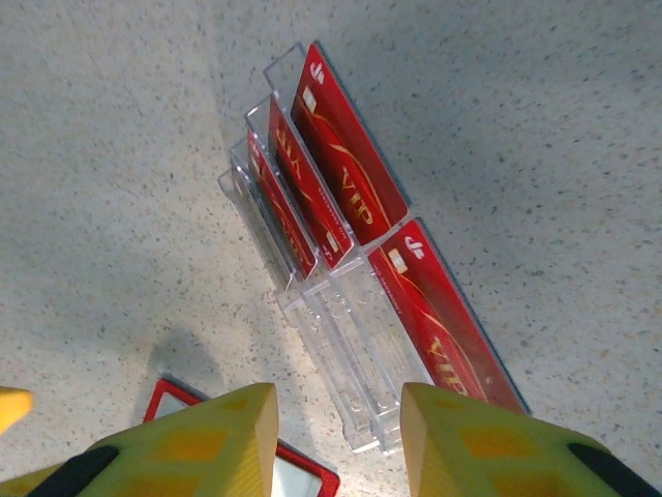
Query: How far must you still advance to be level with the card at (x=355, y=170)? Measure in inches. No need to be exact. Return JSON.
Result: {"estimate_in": 4}
